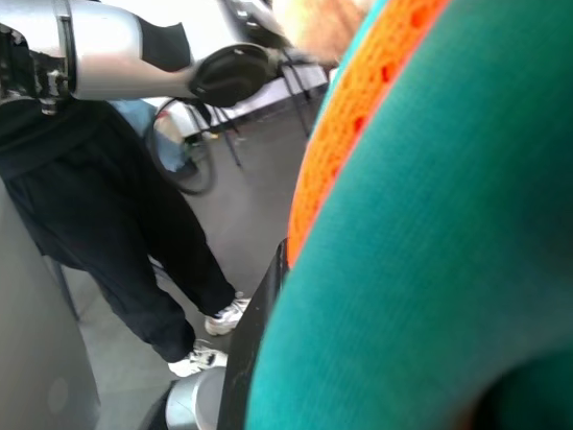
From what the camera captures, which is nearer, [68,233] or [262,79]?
[262,79]

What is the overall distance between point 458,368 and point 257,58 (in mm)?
285

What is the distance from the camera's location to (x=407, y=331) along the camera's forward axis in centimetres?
6.1

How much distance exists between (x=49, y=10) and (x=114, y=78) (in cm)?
5.4

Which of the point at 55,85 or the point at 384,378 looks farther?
the point at 55,85

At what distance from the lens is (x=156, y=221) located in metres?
0.938

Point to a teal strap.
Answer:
(470, 268)

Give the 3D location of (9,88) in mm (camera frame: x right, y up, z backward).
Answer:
(-173, 79, -257)

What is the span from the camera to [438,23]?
4.8cm

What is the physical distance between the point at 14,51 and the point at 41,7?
34 mm

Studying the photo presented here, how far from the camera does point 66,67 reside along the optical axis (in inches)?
10.52

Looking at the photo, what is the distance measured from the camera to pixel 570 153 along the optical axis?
52 millimetres

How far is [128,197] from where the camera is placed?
0.890m

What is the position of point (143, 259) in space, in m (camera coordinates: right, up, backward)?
(-0.316, -0.098, -0.920)

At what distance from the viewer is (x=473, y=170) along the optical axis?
0.054 metres

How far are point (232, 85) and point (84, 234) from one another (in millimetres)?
672

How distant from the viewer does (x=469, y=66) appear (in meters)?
0.048
